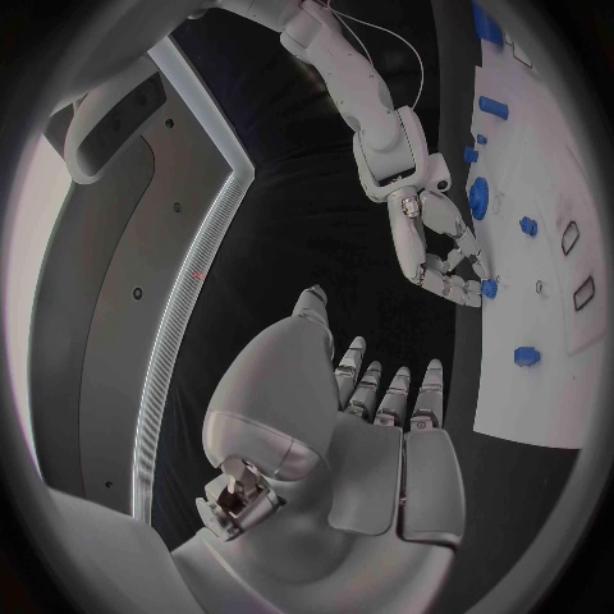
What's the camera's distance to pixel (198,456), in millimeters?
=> 702
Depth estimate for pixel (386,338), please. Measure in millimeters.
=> 574
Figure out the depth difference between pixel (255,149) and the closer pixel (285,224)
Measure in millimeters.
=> 256
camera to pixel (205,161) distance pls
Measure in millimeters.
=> 1080
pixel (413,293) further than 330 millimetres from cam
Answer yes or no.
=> yes
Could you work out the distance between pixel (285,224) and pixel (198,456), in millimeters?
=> 1194
